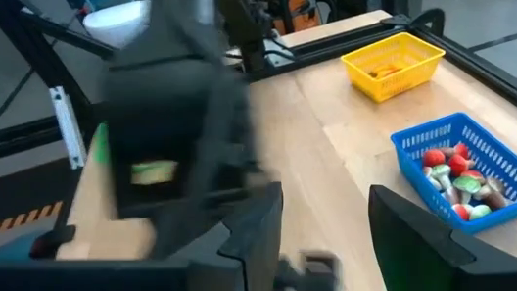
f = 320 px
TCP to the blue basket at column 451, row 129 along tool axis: 12.7 inches
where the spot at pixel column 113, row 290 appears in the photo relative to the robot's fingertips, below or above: below
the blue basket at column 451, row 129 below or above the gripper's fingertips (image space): above
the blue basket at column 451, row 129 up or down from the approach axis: down
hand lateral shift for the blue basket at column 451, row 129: right: 8.0 inches
